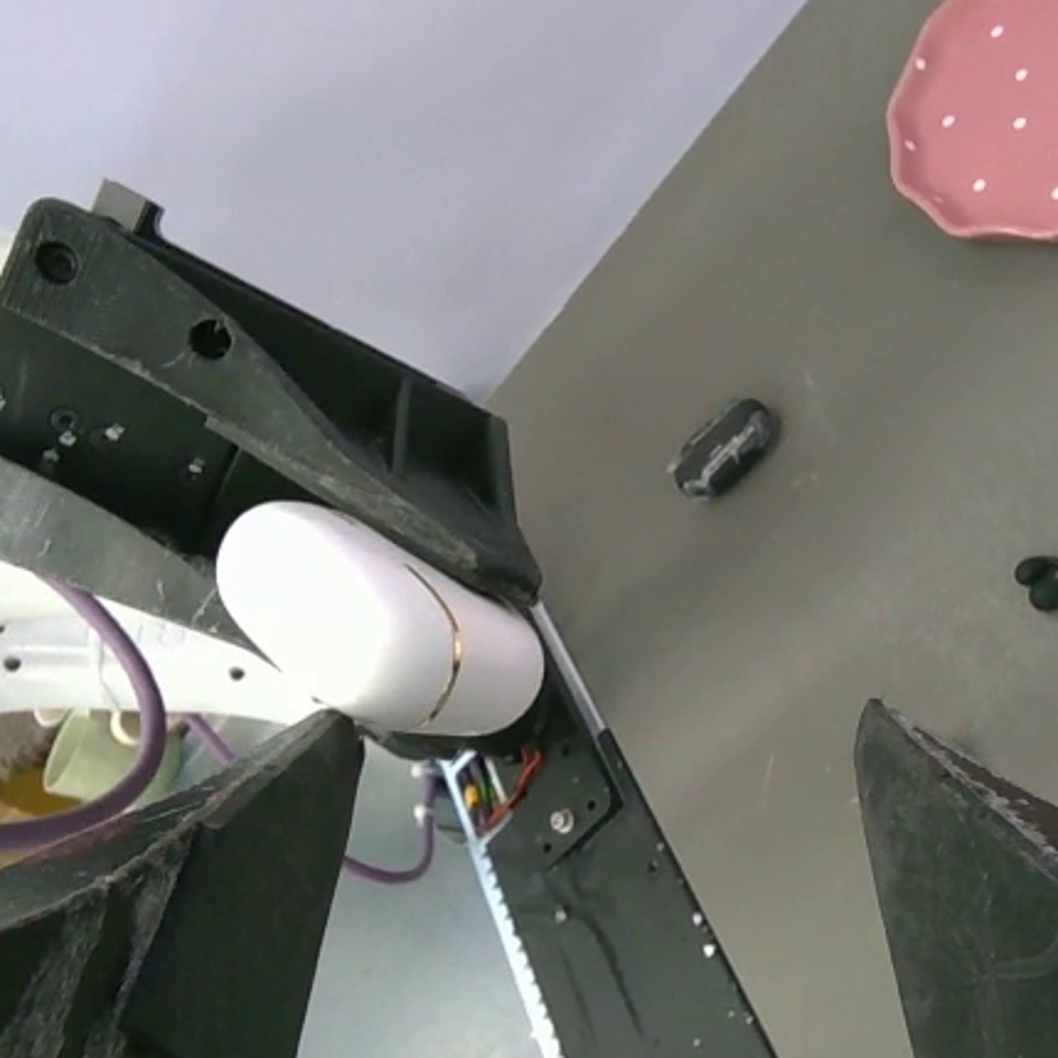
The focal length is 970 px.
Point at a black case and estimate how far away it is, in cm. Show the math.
Pixel: (724, 446)
Edge pixels: (682, 492), (767, 407)
Apparent size = √((767 - 682)² + (492 - 407)²) = 120 px
Real size ≈ 6.7 cm
Distance = focal length × real size / apparent size = 970 × 6.7 / 120 = 54.2 cm
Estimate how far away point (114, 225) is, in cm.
18.5
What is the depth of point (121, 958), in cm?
7.8
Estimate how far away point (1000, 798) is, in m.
0.106
